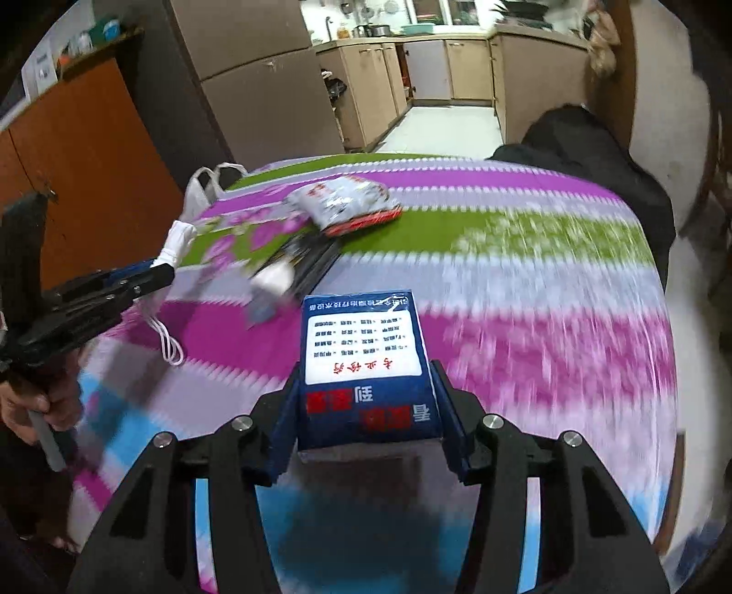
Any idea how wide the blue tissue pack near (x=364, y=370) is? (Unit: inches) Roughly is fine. 2 in
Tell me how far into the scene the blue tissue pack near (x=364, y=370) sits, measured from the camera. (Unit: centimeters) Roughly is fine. 10 cm
